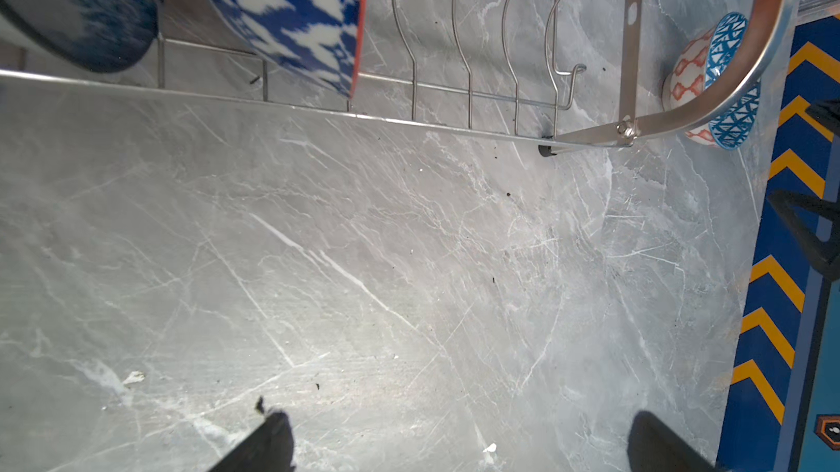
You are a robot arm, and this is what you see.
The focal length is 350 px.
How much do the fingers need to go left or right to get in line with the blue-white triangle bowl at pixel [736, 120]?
It's 294mm to the right.
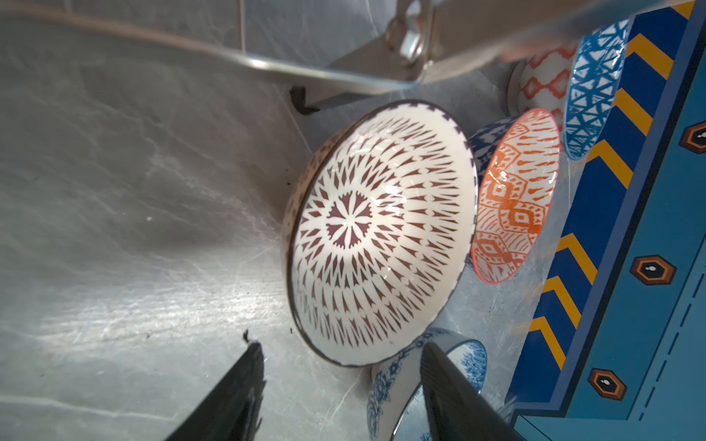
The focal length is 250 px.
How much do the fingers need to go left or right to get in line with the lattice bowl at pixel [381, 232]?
It's 25mm to the right.
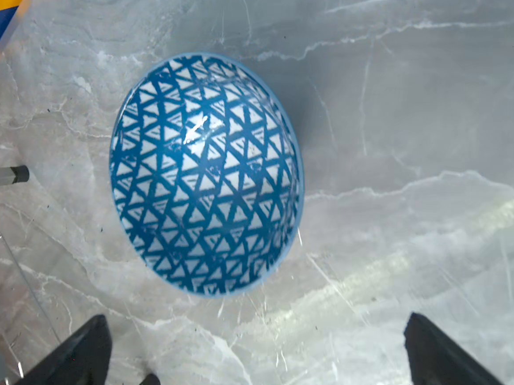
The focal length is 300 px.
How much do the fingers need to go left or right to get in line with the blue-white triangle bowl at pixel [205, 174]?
It's 33mm to the left.
